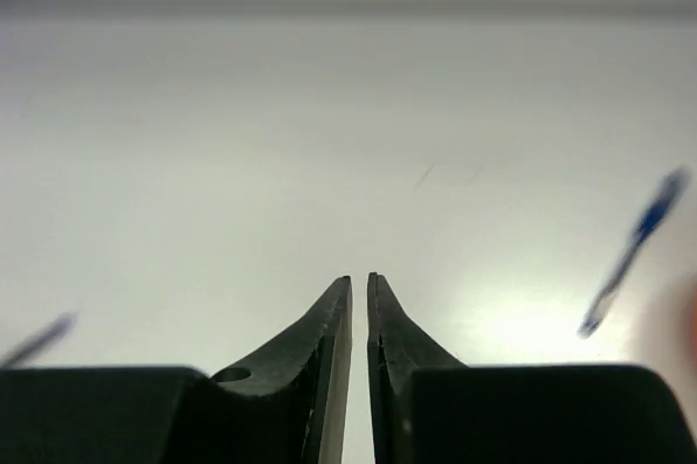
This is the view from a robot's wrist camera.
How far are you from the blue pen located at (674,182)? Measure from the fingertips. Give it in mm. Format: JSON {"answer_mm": 337}
